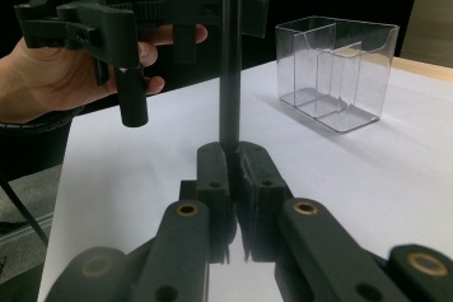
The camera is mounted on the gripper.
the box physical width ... 125 millimeters
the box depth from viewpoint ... 260 millimeters
